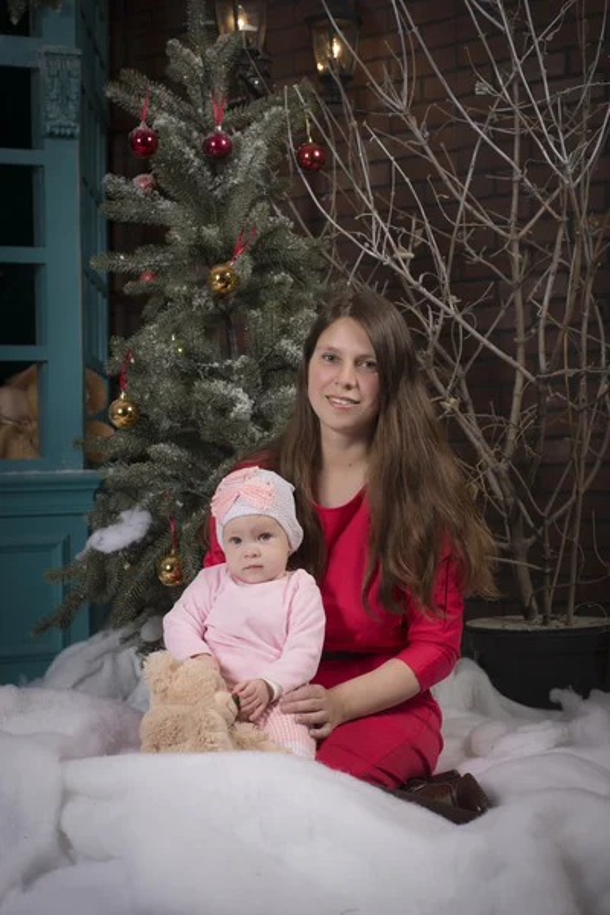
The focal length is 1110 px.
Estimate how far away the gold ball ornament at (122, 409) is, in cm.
354.5
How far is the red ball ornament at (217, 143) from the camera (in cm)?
360.7
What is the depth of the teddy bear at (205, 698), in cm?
207.0
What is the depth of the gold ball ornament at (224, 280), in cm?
345.1
